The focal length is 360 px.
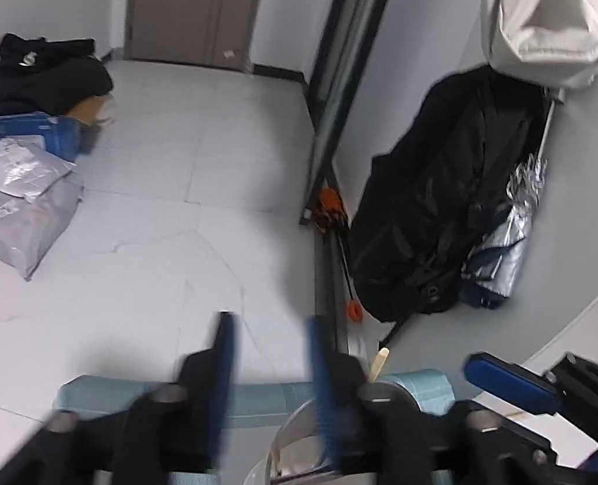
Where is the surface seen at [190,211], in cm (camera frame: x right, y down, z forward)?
(-34.8, -10.2, 112.3)

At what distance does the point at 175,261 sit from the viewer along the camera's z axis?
962 mm

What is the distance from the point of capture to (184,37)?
197.3 centimetres

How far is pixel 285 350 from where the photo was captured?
85.7 cm

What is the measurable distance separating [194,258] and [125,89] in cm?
126.0

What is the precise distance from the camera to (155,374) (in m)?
0.718

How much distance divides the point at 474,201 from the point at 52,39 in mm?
1699

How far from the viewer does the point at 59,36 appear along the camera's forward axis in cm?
118.4

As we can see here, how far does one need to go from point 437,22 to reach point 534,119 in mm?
463

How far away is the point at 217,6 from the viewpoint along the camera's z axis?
1.851 meters

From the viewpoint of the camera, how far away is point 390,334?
0.785 meters

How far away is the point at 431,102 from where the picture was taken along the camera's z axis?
521 mm

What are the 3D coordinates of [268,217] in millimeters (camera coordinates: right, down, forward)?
(-100, -83, 1195)

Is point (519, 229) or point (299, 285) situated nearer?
point (519, 229)

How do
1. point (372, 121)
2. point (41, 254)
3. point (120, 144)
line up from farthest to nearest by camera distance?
point (120, 144)
point (372, 121)
point (41, 254)

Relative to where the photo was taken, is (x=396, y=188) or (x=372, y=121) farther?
(x=372, y=121)

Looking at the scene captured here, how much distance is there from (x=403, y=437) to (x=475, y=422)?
22 mm

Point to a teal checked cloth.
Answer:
(129, 394)
